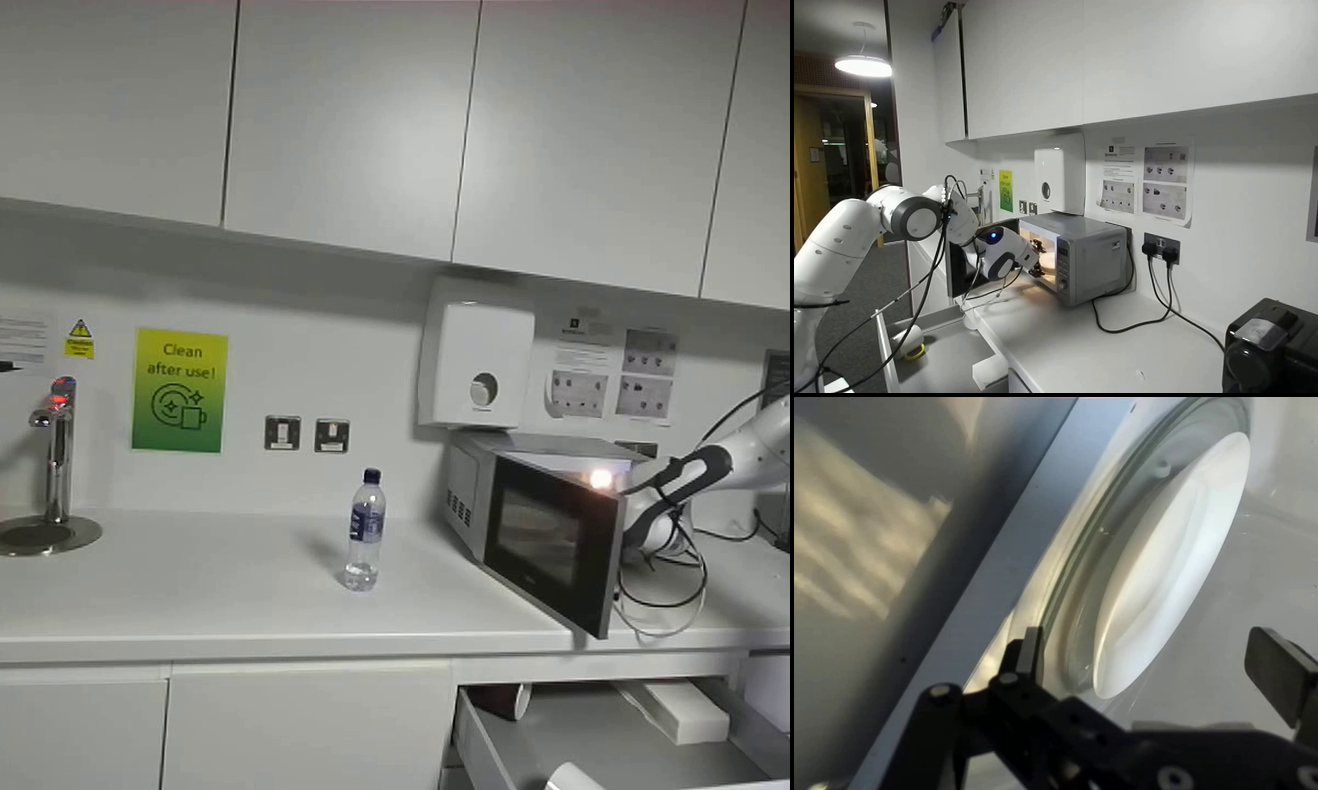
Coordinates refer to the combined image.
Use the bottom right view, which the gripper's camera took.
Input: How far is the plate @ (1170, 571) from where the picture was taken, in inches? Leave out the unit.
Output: 11.5
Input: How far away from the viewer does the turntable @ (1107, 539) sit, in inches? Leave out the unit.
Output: 7.2
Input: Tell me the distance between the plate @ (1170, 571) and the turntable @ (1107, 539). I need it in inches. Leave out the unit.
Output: 5.0
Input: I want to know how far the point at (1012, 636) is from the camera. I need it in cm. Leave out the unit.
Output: 17.0
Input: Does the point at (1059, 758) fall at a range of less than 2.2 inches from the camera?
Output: No.
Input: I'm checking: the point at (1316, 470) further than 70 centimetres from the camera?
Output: No.
